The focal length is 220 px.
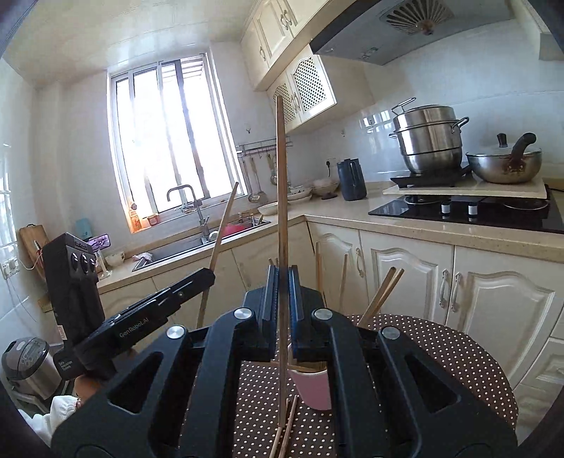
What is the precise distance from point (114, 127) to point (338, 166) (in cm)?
168.8

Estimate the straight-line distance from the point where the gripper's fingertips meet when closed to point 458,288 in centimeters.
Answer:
61.6

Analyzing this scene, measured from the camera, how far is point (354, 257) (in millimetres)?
896

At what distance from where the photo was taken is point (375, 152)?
4.244ft

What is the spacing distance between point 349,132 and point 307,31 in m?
0.79

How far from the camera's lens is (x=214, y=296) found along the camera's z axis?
0.99 m

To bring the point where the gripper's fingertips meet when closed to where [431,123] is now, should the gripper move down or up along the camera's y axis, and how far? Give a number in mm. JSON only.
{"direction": "up", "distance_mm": 363}

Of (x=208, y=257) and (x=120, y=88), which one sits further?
(x=120, y=88)

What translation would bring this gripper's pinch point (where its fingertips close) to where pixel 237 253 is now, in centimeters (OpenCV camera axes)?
(-22.1, 14.2, 90.2)

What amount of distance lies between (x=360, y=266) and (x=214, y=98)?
162.2 centimetres

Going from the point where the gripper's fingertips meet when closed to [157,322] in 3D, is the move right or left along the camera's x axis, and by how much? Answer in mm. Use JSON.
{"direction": "left", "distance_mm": 86}

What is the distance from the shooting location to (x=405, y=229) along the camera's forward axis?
592 millimetres

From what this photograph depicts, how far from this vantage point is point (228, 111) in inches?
59.64

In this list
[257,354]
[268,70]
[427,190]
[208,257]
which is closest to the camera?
[257,354]

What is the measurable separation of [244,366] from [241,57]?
2052 mm

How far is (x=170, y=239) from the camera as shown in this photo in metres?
1.38

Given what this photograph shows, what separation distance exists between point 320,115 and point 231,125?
27.52 inches

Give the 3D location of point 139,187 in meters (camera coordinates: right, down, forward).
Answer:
(-1.084, -0.223, 1.374)

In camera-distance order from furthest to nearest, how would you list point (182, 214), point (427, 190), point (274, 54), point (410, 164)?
point (182, 214) → point (274, 54) → point (410, 164) → point (427, 190)

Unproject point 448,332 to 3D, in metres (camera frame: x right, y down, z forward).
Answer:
(0.301, 0.210, 0.266)

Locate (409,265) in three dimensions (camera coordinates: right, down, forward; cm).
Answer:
(42.0, 16.2, 62.0)

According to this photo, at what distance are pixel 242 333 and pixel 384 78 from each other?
4.528 feet

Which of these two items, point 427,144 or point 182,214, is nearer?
point 427,144

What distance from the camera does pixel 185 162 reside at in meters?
1.51

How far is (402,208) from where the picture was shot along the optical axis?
76.6 centimetres

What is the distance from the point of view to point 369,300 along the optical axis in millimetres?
880

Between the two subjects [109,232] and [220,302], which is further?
[109,232]
